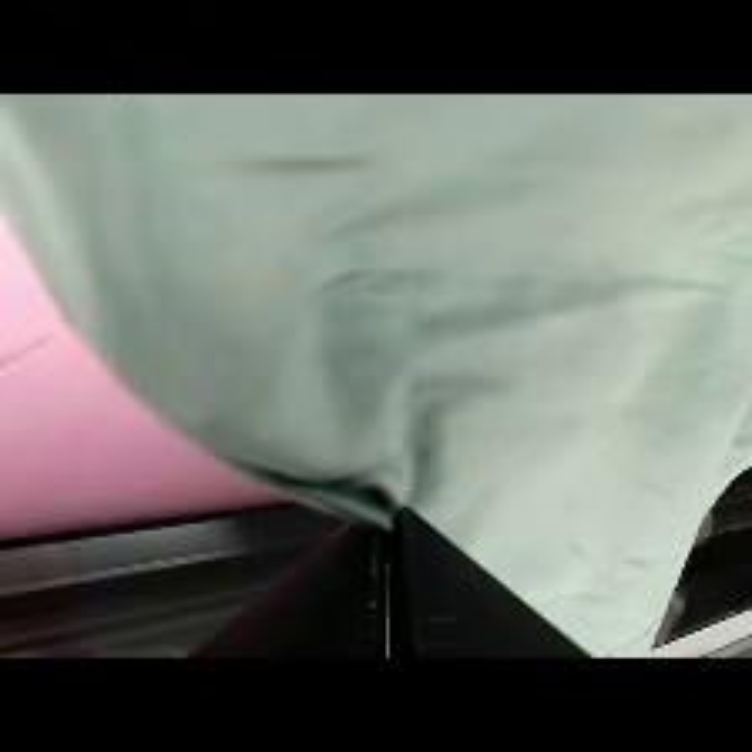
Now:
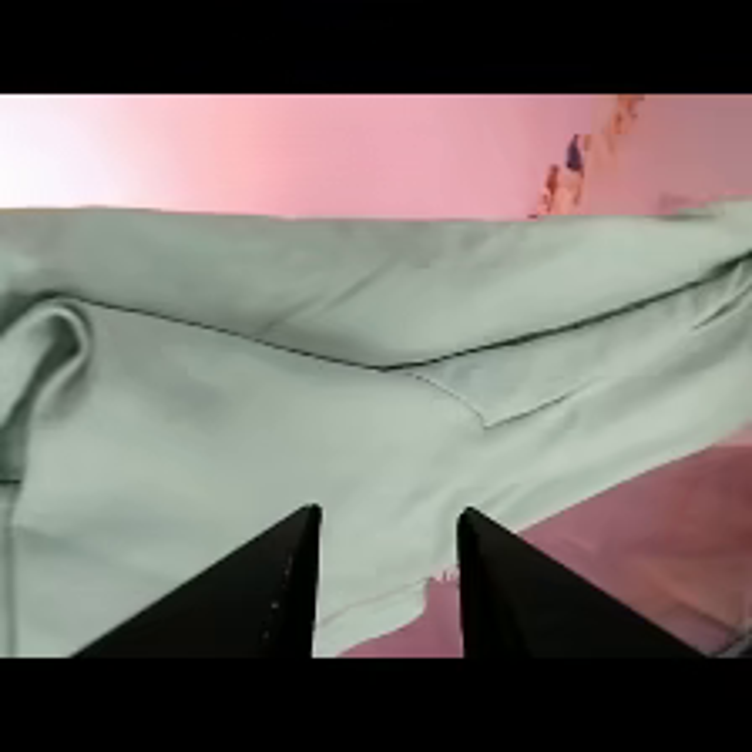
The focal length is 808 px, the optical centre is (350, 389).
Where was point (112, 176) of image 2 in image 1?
out of view
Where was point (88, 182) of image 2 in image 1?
out of view
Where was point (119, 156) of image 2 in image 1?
out of view
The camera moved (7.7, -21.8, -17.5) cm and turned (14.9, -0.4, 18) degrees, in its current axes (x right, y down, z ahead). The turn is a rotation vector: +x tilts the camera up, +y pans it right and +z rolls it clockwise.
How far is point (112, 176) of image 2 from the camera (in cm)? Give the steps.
In image 1: out of view, so can't triangulate
Depth ≈ 26.5 cm
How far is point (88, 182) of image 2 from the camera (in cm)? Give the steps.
In image 1: out of view, so can't triangulate
Depth ≈ 26.0 cm
